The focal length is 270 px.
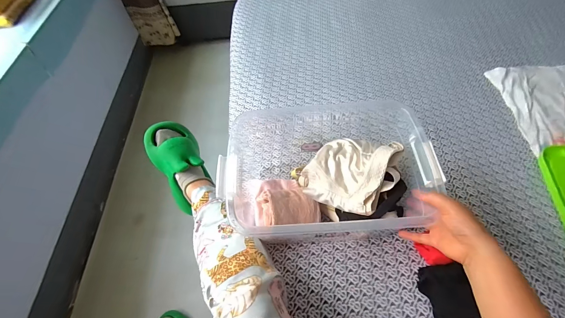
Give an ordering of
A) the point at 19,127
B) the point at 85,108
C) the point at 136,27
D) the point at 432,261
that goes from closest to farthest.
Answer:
the point at 432,261, the point at 19,127, the point at 85,108, the point at 136,27

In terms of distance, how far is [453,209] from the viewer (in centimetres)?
36.2

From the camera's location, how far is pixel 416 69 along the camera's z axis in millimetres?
783

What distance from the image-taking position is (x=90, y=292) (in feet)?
3.107

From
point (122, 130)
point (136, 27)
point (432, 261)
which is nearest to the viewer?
point (432, 261)

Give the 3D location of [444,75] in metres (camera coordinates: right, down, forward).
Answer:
(0.468, -0.240, 0.764)

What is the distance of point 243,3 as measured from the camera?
3.440ft

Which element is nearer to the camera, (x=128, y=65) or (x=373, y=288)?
(x=373, y=288)

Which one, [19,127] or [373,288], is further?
[19,127]

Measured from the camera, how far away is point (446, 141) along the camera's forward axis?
648 millimetres

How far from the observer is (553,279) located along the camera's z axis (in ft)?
1.601

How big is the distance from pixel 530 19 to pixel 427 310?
3.182ft

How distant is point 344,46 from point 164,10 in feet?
3.874

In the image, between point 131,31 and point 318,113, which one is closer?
point 318,113

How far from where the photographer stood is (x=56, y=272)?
86.6 centimetres

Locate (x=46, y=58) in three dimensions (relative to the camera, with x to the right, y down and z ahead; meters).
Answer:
(-0.836, -0.356, 0.940)

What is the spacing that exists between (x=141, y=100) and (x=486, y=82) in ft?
5.006

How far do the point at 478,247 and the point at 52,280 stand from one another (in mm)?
1146

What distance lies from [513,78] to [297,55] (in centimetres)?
60.3

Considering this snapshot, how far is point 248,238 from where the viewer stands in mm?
480

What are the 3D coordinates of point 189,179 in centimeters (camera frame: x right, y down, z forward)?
(-22.5, 5.1, 64.3)

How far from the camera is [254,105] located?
0.748 meters

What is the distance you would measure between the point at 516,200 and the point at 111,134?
143.8 centimetres
